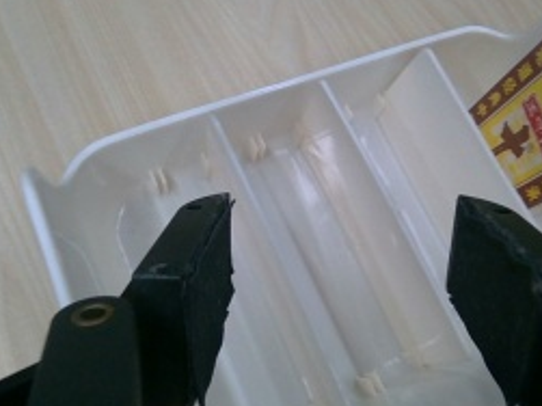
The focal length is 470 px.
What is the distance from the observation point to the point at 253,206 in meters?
0.227

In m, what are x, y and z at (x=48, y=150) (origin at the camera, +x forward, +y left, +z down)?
(0.229, 0.106, -0.025)

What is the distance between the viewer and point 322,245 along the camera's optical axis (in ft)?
0.764

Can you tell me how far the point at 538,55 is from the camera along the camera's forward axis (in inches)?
7.25

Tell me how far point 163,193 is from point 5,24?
124 millimetres

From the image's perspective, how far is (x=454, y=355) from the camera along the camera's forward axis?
221 mm

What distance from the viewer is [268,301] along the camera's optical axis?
220 mm

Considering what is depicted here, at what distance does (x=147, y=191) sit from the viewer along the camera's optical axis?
22.7 centimetres

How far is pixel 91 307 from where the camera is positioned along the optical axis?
6.9 centimetres

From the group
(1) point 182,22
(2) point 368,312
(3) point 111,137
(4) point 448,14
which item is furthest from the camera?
(4) point 448,14

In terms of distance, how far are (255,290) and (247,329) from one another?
0.018 m

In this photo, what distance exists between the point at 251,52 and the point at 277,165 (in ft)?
0.233

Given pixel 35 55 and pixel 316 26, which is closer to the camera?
pixel 35 55

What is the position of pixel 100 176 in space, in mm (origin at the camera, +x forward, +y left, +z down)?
(195, 69, -11)

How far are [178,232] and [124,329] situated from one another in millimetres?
24

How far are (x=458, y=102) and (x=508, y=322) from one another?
14.4cm

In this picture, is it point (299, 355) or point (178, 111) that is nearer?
point (299, 355)

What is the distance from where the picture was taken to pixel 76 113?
237 millimetres

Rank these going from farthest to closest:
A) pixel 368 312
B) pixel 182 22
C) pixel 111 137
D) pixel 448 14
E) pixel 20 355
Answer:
pixel 448 14 → pixel 182 22 → pixel 368 312 → pixel 20 355 → pixel 111 137

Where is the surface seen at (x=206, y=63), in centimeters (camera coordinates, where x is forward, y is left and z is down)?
(25.8, 3.5, -7.6)

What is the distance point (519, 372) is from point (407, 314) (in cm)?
16.0

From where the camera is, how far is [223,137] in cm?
20.4

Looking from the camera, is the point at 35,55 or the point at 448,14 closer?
the point at 35,55
